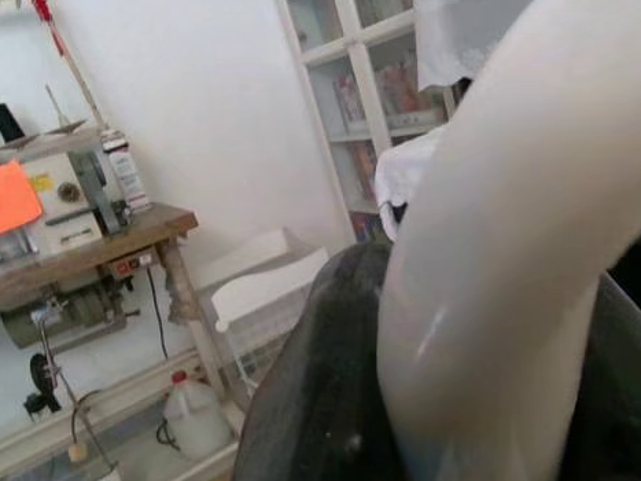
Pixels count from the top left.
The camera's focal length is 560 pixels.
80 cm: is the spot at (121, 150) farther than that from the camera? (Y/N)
Y.
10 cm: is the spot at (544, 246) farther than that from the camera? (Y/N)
N.
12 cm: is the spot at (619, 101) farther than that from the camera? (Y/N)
N.
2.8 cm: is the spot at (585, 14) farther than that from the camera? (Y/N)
Y.
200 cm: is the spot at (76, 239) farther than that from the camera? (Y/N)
N.
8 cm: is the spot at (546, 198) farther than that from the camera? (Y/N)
N.
